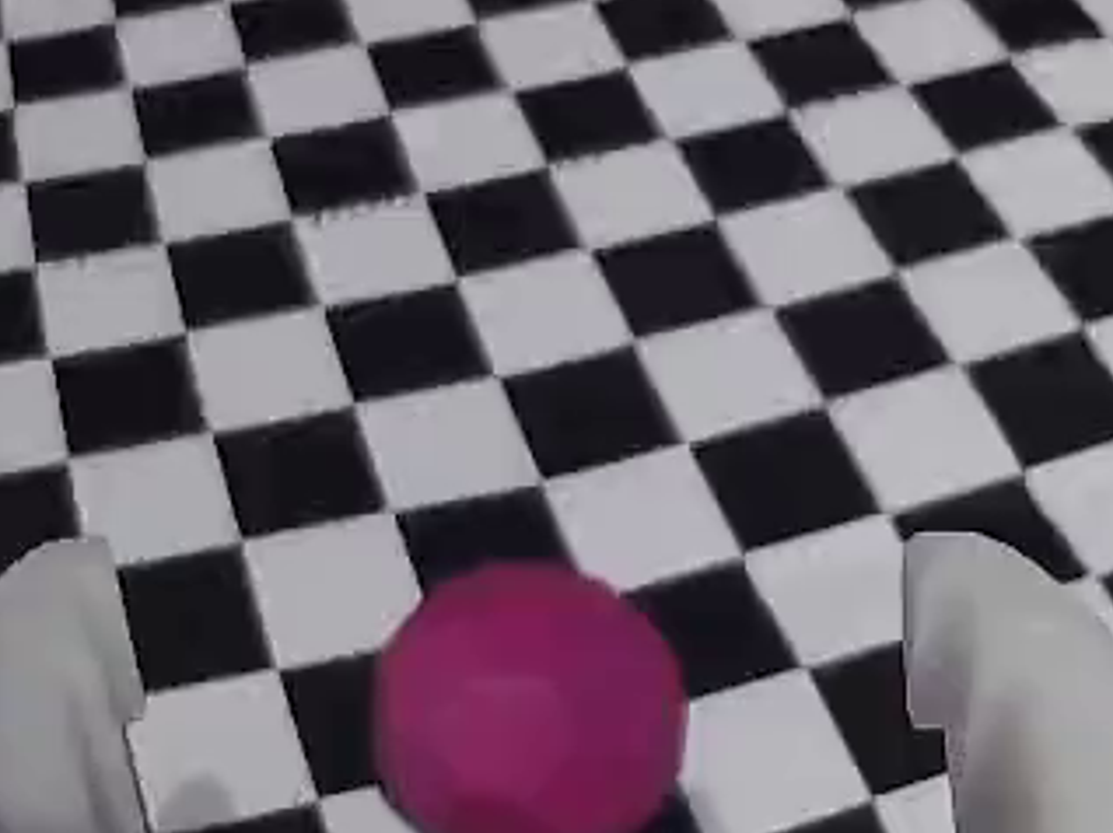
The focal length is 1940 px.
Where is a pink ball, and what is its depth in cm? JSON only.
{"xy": [530, 694], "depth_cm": 19.2}
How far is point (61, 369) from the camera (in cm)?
25.8
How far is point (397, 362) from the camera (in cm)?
26.5
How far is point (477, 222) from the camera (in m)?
0.288
